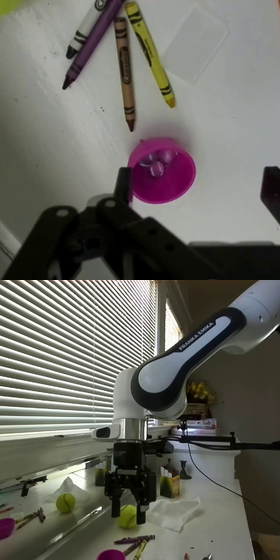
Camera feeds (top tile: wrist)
Question: Say which is nearer to the lens: the translucent rectangle @ (195,44) or the pink bowl @ (167,187).
Answer: the translucent rectangle

Question: The translucent rectangle @ (195,44): how wide?
Answer: 0.04 metres

Question: How far is it from the pink bowl @ (167,187) over to the translucent rectangle @ (195,44)?
Answer: 0.12 metres

Question: How big is the translucent rectangle @ (195,44) along its longest side?
Answer: 0.05 metres

